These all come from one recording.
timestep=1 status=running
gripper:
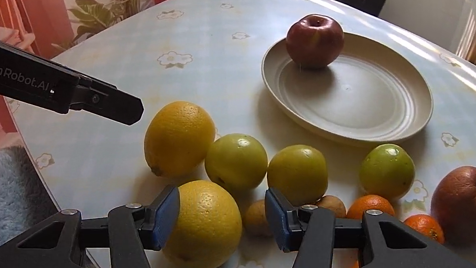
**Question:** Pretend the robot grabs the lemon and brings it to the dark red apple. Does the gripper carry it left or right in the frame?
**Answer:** Right

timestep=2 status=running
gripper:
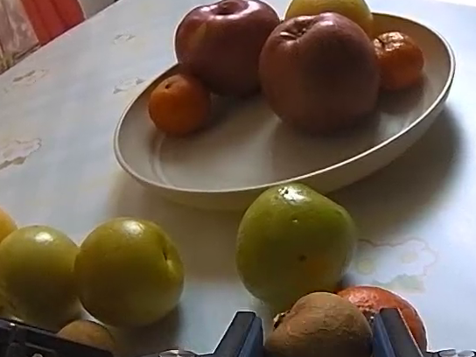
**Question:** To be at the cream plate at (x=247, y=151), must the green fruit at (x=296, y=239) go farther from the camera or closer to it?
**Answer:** Farther

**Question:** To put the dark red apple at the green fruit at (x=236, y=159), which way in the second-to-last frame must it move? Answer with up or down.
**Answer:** Down

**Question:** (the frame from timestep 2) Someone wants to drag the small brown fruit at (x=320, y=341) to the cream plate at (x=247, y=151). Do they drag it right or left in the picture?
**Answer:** Left

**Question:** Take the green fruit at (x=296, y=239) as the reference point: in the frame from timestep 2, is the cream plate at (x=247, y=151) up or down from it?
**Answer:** Up

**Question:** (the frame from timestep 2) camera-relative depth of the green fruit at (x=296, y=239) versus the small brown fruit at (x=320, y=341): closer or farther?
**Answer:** Farther

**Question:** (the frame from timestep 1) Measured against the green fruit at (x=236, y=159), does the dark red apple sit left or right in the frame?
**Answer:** Right

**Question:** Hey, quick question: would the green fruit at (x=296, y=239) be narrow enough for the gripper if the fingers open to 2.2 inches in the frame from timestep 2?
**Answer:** Yes

